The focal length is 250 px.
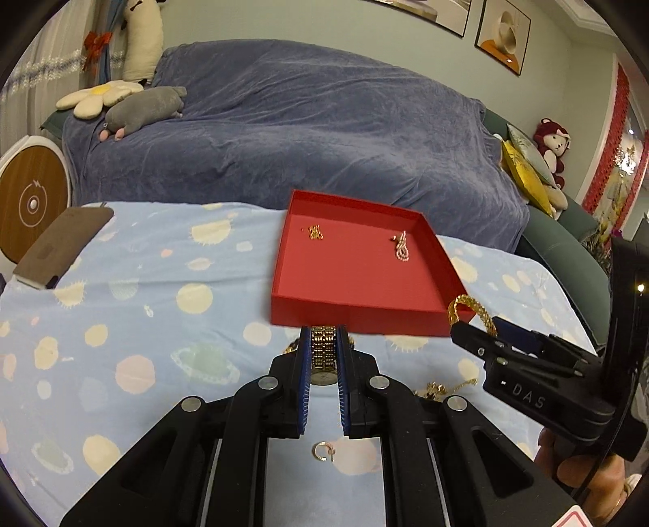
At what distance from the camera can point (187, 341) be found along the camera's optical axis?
0.220 metres

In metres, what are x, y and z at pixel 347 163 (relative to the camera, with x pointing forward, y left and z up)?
(0.797, -0.071, 0.369)

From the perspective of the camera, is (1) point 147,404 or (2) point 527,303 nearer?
(1) point 147,404

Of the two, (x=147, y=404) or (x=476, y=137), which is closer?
(x=147, y=404)

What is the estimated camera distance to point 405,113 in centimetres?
107.5

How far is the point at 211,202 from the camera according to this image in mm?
800

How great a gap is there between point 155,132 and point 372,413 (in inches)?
43.54

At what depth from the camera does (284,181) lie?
0.792 meters

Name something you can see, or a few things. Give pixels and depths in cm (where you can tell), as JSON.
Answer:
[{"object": "red tray", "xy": [357, 316], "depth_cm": 25.3}, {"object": "charm", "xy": [314, 232], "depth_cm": 40.0}, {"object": "lone gold ring", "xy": [323, 451]}, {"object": "pale blue planet-print tablecloth", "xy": [142, 324], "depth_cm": 21.7}, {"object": "gold link watch band", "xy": [323, 351]}, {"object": "pearl strand", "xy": [402, 247]}]

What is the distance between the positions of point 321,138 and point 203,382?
904 mm

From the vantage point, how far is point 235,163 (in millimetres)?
742

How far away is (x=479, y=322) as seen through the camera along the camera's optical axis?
12.86 inches

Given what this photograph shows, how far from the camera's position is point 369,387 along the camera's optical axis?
0.073 metres

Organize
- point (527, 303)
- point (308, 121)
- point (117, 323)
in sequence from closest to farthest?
point (117, 323) < point (527, 303) < point (308, 121)

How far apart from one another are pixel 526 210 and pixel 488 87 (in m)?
1.038

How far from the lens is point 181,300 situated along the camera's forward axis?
0.829ft

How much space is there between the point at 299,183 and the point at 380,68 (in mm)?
958

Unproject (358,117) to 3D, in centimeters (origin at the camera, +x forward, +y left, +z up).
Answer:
(102.1, -15.5, 73.4)
